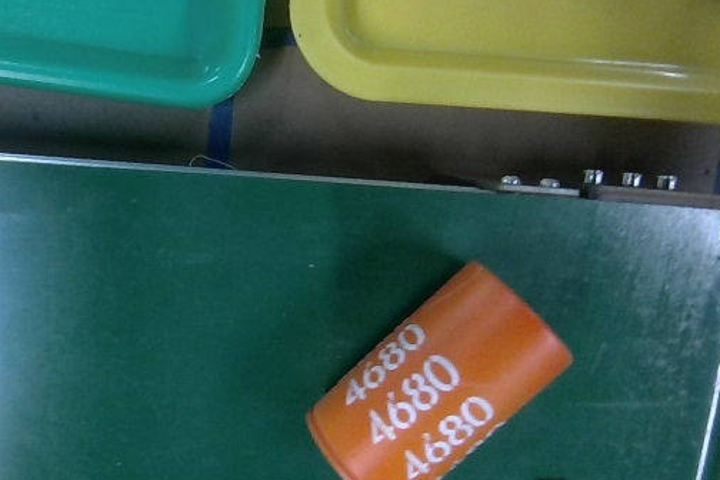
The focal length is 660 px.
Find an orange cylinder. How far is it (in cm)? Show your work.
Location: (475, 355)
Opposite edges: (341, 474), (527, 306)
Size in the image = sqrt((527 - 341)^2 + (474 - 306)^2) = 251 px
Physical size: about 8.1 cm
Depth = focal length * physical size / size in the image = 660 * 8.1 / 251 = 21.3 cm
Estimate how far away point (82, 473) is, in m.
0.246
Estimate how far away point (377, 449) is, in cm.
21.6
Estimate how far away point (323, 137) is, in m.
0.295
